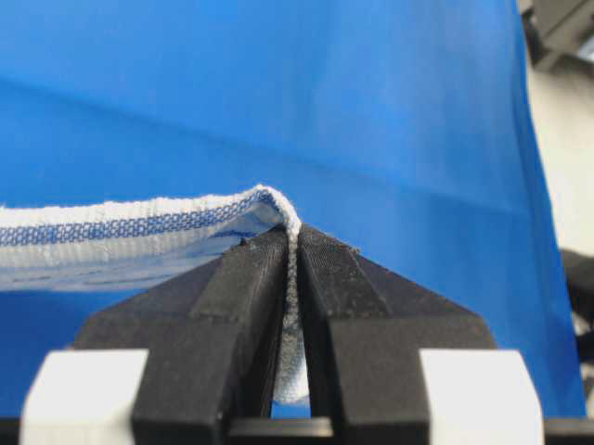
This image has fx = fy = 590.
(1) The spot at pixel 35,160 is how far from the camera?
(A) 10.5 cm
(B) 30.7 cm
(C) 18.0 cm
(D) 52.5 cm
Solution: B
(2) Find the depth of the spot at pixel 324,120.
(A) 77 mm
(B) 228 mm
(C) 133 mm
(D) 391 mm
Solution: D
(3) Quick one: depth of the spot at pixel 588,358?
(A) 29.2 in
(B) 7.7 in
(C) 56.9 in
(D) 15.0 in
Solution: D
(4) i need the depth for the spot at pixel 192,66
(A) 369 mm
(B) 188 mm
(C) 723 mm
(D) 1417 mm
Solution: A
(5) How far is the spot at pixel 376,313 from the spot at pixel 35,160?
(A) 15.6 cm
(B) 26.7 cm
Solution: B
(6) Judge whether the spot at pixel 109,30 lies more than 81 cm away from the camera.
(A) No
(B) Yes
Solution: A
